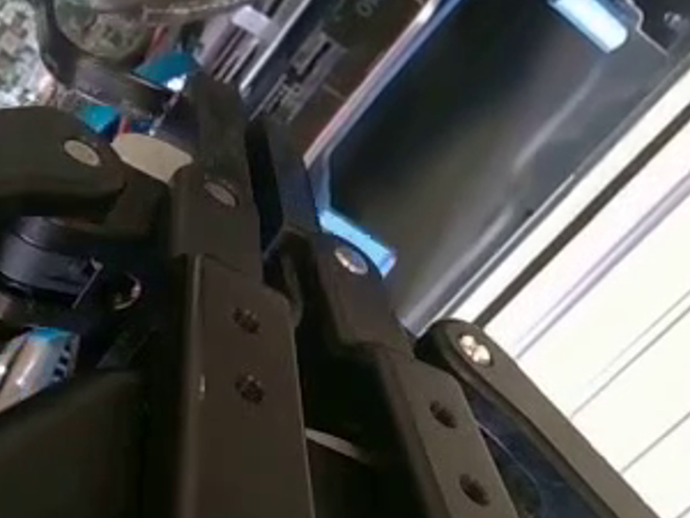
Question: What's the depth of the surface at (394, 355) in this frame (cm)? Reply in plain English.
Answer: The distance from the camera to the surface at (394, 355) is 10.8 cm.

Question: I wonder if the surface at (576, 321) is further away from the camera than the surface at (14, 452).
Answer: Yes

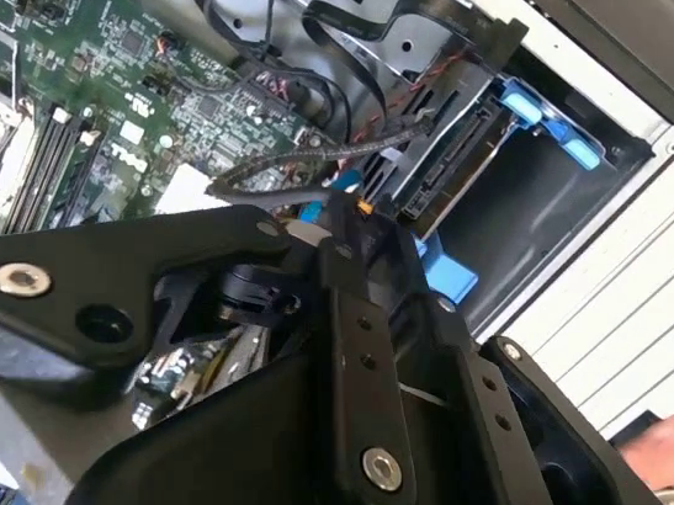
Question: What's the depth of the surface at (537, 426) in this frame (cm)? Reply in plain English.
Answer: The distance from the camera to the surface at (537, 426) is 10.8 cm.

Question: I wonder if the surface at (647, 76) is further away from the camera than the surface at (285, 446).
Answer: Yes

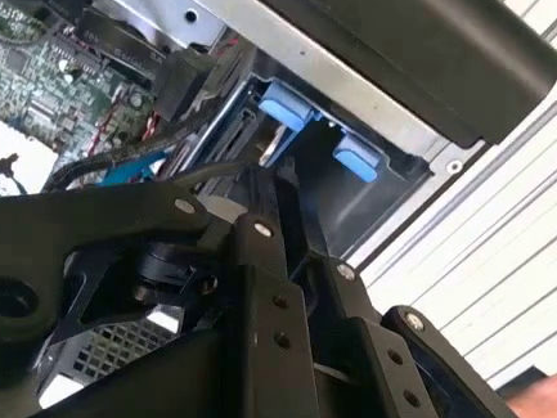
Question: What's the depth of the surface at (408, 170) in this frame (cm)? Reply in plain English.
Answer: The distance from the camera to the surface at (408, 170) is 18.3 cm.

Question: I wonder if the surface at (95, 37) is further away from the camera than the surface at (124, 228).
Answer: Yes

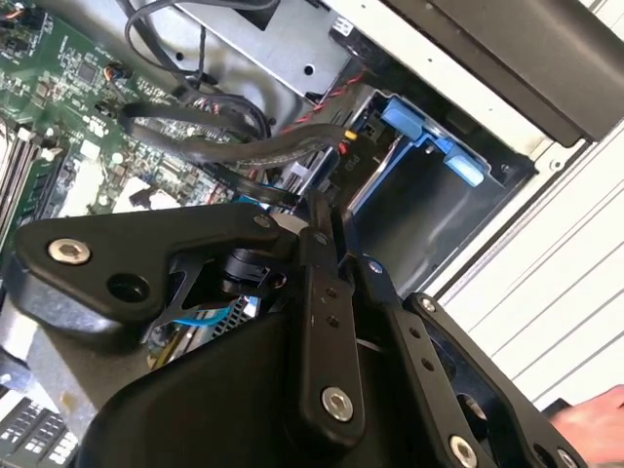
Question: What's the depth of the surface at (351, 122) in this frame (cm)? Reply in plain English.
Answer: The distance from the camera to the surface at (351, 122) is 15.6 cm.

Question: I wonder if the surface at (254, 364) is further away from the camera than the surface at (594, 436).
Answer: No

